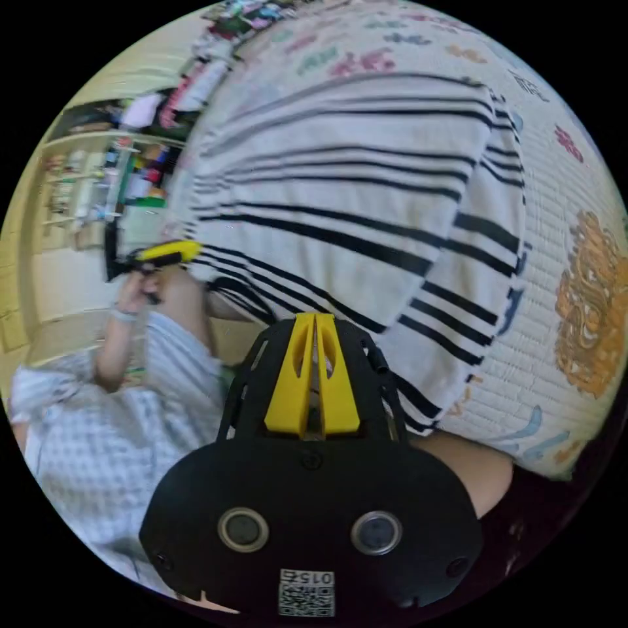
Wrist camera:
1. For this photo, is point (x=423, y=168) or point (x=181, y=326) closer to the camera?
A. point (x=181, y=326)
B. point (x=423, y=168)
B
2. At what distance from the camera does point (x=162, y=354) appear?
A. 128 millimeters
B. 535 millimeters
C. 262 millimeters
C
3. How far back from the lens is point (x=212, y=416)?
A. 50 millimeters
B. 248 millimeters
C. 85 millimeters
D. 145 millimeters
B
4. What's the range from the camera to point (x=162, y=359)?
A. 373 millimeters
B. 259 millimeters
B
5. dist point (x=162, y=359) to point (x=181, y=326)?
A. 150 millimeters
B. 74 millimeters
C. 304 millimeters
B
